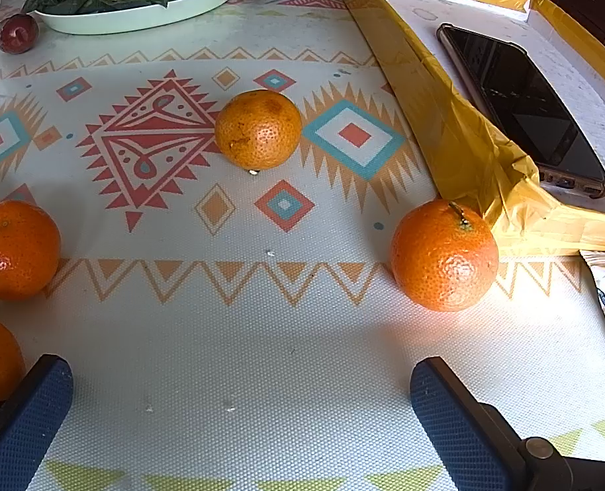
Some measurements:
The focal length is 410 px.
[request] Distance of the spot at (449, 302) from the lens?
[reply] 12.2 centimeters
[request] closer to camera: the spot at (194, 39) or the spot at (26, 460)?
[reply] the spot at (26, 460)
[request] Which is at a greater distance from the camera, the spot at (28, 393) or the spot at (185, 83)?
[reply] the spot at (185, 83)
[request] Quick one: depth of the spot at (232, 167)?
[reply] 16.5 centimeters
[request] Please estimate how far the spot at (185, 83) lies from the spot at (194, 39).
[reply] 5.6 centimeters
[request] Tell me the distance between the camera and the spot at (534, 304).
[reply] 14.3 centimeters
